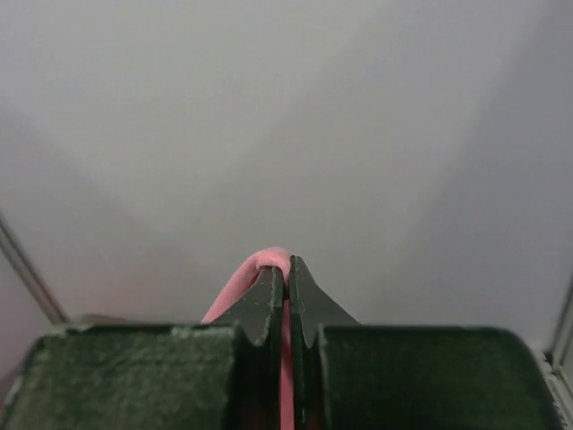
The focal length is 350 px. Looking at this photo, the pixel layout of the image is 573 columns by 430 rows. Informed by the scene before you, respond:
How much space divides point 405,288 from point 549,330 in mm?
316

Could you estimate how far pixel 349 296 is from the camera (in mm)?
760

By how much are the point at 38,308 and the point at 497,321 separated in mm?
1086

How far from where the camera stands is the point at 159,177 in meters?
0.676

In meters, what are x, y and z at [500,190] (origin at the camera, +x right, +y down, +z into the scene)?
(0.355, -0.048, 0.585)

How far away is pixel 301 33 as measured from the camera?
1.675 feet

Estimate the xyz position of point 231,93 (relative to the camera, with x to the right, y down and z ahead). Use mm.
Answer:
(-96, -205, 572)

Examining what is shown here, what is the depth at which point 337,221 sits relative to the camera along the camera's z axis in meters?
0.666

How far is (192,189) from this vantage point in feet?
2.225

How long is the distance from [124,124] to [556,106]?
699mm

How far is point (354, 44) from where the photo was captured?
50.8 cm

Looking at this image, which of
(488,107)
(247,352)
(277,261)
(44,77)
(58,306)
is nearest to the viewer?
(247,352)

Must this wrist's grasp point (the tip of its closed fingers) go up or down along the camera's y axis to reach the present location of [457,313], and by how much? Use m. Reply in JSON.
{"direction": "down", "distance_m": 0.180}

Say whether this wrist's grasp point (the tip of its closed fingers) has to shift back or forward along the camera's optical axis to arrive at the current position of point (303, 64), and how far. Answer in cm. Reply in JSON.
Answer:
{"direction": "forward", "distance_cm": 38.3}

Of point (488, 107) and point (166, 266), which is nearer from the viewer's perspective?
point (488, 107)

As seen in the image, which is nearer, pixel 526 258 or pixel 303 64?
pixel 303 64

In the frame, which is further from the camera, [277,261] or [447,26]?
[447,26]

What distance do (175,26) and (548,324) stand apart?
0.895 m

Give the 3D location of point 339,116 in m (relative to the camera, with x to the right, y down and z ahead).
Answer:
(0.080, -0.165, 0.563)

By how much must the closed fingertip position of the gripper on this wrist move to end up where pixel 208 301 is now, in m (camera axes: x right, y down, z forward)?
(-0.194, 0.177, 0.686)

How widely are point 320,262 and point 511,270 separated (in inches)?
14.42

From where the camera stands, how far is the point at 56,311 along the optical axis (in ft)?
3.006

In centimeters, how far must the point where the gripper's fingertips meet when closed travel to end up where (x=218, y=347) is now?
11.5

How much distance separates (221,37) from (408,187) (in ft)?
1.279

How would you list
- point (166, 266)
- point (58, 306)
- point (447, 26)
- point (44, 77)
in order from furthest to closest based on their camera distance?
1. point (58, 306)
2. point (166, 266)
3. point (44, 77)
4. point (447, 26)

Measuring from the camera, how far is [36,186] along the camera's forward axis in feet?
2.416

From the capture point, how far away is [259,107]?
576 millimetres
